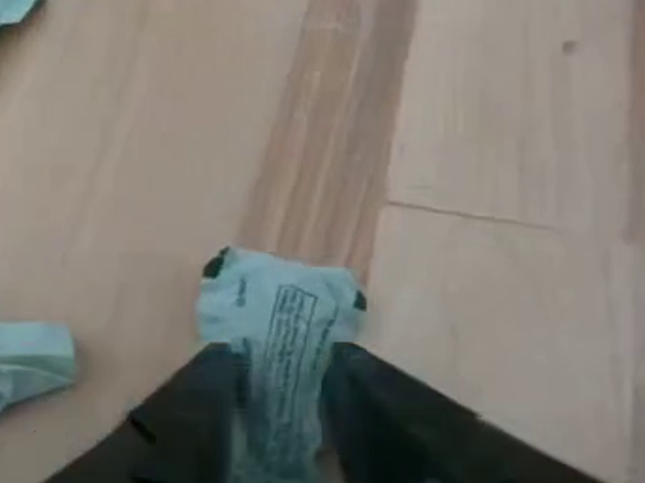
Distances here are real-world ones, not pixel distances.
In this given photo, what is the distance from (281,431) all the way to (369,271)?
36 mm

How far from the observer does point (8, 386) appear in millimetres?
106

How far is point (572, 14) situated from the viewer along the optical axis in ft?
0.460

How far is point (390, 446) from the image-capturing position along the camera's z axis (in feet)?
0.257

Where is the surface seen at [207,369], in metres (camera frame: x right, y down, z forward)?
(-0.017, 0.019, 0.089)

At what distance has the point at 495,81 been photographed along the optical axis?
13.4 cm

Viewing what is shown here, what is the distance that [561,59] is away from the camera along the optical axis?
13.6cm

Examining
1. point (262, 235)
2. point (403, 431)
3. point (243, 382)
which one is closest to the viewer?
point (403, 431)

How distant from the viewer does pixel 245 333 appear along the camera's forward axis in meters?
0.101

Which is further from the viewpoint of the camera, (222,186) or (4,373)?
(222,186)

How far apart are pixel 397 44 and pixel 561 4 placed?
0.035m

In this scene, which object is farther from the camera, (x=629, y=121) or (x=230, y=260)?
(x=629, y=121)

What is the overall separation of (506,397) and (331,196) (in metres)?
0.049

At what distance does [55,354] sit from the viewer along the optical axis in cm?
10.7

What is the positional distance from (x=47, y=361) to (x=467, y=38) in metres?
0.110

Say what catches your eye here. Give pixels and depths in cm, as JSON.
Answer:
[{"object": "white-and-green Stevia sachet", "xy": [262, 327], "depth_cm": 10.0}]

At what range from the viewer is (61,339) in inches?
4.27

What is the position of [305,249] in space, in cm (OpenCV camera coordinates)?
(-0.4, 0.2, 12.0)
